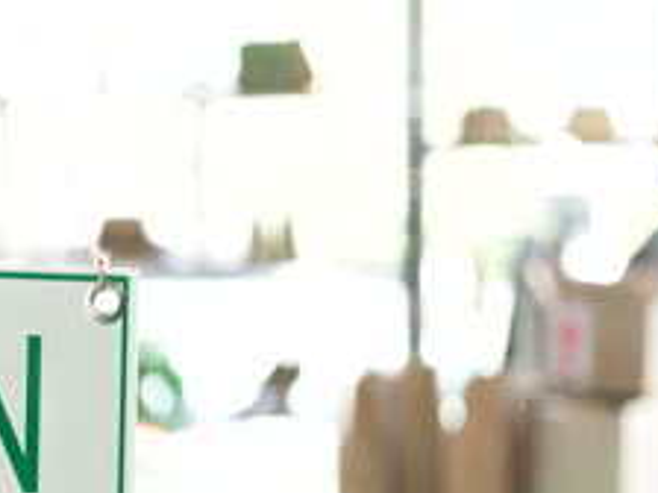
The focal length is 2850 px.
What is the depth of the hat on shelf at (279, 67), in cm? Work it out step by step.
Endpoints: (237, 75), (313, 75)
Real size ≈ 4.4 cm
Size in the image = 313 - 237 = 76 px
Depth = focal length × real size / size in the image = 2850 × 4.4 / 76 = 165.0 cm
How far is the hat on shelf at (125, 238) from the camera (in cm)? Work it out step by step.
Endpoints: (99, 246), (158, 246)
Real size ≈ 3.4 cm
Size in the image = 158 - 99 = 59 px
Depth = focal length × real size / size in the image = 2850 × 3.4 / 59 = 164.2 cm
